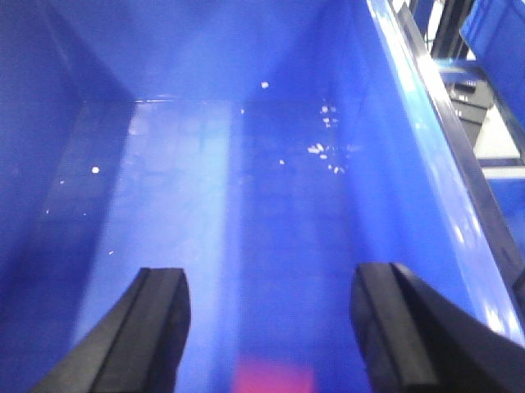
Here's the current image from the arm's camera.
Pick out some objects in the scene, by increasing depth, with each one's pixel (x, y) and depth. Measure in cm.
blue plastic bin: [265, 151]; 46.3 cm
blue plastic bin: [494, 30]; 84.5 cm

